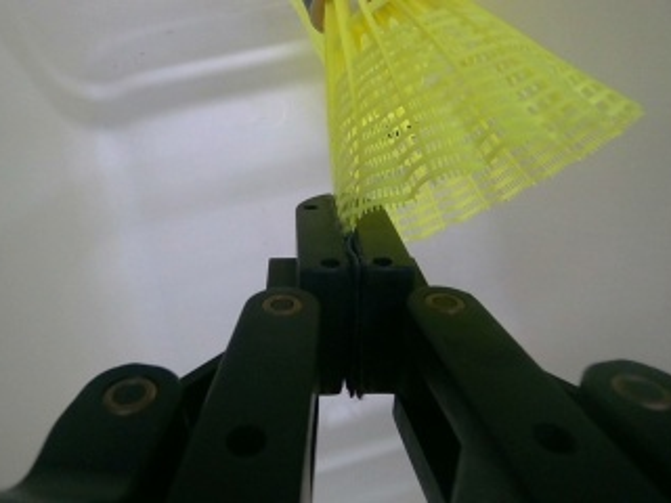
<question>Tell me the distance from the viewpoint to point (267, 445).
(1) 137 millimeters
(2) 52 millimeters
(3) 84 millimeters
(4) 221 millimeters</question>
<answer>(2) 52 millimeters</answer>
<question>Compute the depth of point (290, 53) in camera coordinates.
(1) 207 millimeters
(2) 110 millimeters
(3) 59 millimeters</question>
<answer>(1) 207 millimeters</answer>
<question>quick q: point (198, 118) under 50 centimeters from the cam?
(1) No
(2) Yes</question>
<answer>(2) Yes</answer>
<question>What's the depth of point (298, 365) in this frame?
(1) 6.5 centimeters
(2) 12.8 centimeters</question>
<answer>(1) 6.5 centimeters</answer>
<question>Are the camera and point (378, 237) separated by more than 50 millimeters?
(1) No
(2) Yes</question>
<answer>(2) Yes</answer>
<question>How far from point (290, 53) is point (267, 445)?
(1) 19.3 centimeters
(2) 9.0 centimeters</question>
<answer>(1) 19.3 centimeters</answer>
